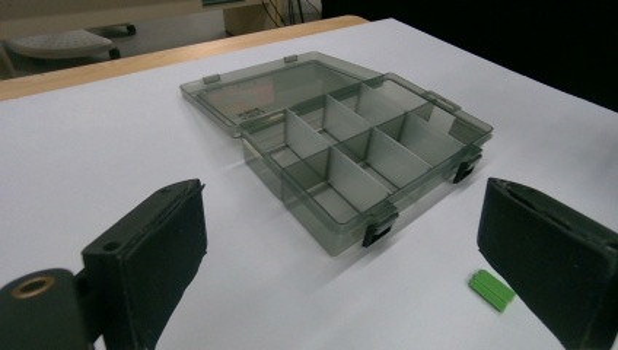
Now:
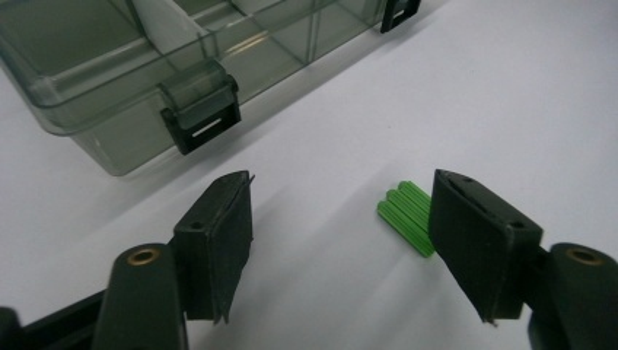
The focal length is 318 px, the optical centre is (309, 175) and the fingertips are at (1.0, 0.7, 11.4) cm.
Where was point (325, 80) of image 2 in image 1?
[426, 210]
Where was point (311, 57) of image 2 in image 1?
[417, 197]
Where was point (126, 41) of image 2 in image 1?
[316, 183]
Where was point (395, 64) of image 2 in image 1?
[464, 202]
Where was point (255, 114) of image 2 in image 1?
[394, 228]
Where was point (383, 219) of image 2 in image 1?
[472, 288]
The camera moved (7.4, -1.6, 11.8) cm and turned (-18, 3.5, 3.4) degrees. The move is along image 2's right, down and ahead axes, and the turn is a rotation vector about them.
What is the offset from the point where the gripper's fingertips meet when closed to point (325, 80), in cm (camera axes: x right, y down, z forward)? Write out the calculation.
Match in image 1: (426, 210)
Lens distortion: small
Without the rotation = (426, 210) rotated by (18, -3.5, -3.4) degrees = (405, 103)
Disparity in x = 405 − 325 = 80 px
Pixels from centre = 405 − 309 = 96 px
Depth = (focal length × move right − pixels from centre × move ahead) / disparity = (318 × 7.4 − 96 × 11.8) / 80 = (2353.2 − 1132.8) / 80 = 1220.4 / 80 = 15.3 cm
Right of the camera = (x − centre x) × depth / focal length = (325 − 309) × 15.3 / 318 = 0.8 cm
Down from the camera = (y − centre y) × depth / focal length = (80 − 175) × 15.3 / 318 = -4.6 cm
From the fingertips = (right, down, depth) − fingertips = (0.8, -4.6, 15.3) − (1.0, 0.7, 11.4) = (-0.2, -5.3, 3.9) cm
Would the fingertips close on that exact spot? no
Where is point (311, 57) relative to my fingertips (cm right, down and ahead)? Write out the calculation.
Match in image 1: (417, 197)
Lens distortion: small
Without the rotation = (417, 197) rotated by (18, -3.5, -3.4) degrees = (397, 90)
Disparity in x = 397 − 311 = 86 px
Pixels from centre = 397 − 309 = 88 px
Depth = (focal length × move right − pixels from centre × move ahead) / disparity = (318 × 7.4 − 88 × 11.8) / 86 = (2353.2 − 1038.4) / 86 = 1314.8 / 86 = 15.3 cm
Right of the camera = (x − centre x) × depth / focal length = (311 − 309) × 15.3 / 318 = 0.1 cm
Down from the camera = (y − centre y) × depth / focal length = (57 − 175) × 15.3 / 318 = -5.7 cm
From the fingertips = (right, down, depth) − fingertips = (0.1, -5.7, 15.3) − (1.0, 0.7, 11.4) = (-0.9, -6.4, 3.9) cm
Would the fingertips close on that exact spot? no
